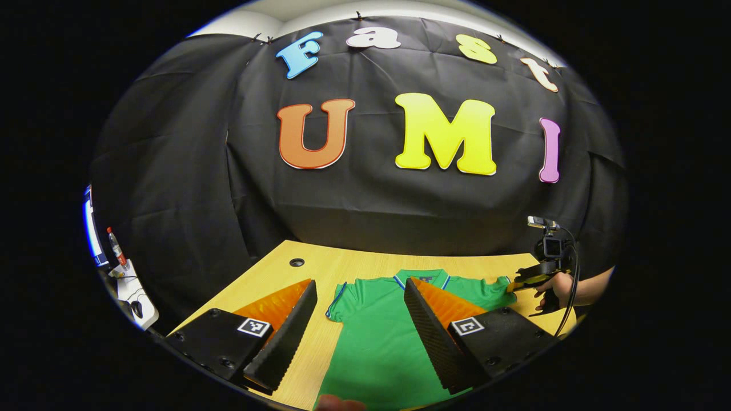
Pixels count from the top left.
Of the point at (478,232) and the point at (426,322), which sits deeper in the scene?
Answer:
It's the point at (478,232).
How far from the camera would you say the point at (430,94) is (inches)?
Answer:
Looks like 18.2 inches.
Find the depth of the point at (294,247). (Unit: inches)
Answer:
The depth is 26.3 inches.
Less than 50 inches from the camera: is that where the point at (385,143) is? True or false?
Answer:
true
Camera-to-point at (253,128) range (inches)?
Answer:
22.5 inches.
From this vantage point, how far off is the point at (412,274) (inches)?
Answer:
Around 20.2 inches.
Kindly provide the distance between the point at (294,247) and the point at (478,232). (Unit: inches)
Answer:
The distance is about 27.4 inches.
